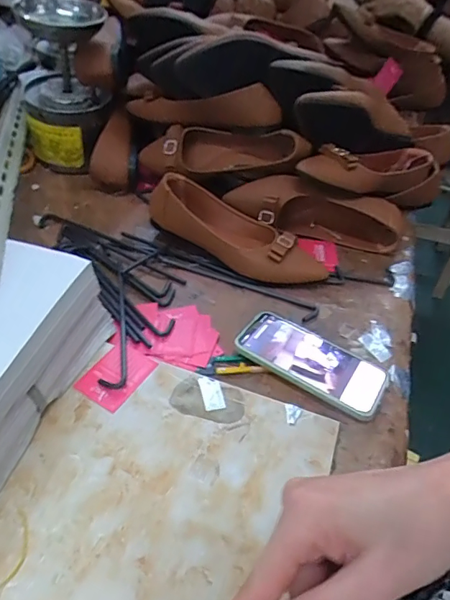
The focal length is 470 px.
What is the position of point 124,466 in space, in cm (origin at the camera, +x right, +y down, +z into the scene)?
(-9.2, 15.2, 42.8)

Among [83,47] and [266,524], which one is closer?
[266,524]

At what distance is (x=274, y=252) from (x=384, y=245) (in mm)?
208

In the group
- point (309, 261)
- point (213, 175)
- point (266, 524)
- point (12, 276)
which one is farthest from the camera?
point (213, 175)

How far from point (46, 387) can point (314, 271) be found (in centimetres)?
36.4

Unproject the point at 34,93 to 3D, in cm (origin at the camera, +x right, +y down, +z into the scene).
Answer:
(-28.8, -31.2, 71.1)

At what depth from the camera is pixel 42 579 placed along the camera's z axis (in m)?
0.363

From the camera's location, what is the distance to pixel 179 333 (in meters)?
0.544

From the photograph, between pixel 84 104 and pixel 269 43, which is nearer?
pixel 269 43

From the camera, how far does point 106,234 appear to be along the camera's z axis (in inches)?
26.73

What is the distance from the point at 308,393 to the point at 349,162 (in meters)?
0.337

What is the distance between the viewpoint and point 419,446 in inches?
64.47

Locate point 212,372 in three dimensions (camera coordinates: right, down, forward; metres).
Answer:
(-0.014, 0.079, 0.512)

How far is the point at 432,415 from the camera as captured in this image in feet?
5.480

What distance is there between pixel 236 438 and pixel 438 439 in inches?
56.43

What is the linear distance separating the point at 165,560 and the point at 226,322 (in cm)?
26.8

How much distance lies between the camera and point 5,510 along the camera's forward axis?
39.5 centimetres

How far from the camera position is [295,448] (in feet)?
1.489

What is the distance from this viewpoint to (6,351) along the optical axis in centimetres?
39.2

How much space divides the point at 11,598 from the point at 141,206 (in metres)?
0.521

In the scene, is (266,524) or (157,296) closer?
(266,524)

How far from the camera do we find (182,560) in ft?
1.245

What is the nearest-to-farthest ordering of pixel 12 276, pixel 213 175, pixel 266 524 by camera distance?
pixel 266 524
pixel 12 276
pixel 213 175
